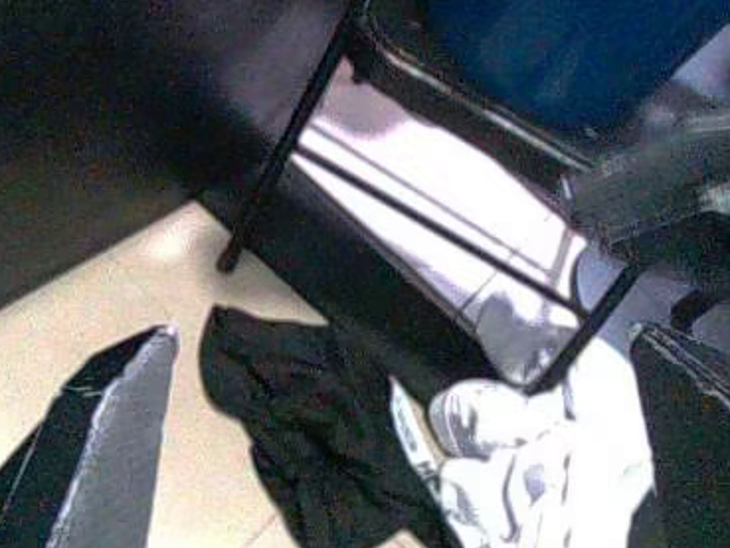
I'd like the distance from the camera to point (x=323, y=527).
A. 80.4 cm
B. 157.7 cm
A.
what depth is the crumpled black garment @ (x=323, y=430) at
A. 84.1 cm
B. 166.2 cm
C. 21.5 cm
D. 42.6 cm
A.
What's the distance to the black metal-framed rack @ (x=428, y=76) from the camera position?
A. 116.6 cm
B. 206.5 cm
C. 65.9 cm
C.
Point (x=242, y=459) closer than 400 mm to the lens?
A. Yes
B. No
B.
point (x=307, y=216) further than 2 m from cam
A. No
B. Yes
A.
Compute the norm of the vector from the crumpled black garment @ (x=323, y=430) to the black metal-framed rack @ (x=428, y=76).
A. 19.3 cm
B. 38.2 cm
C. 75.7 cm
B.
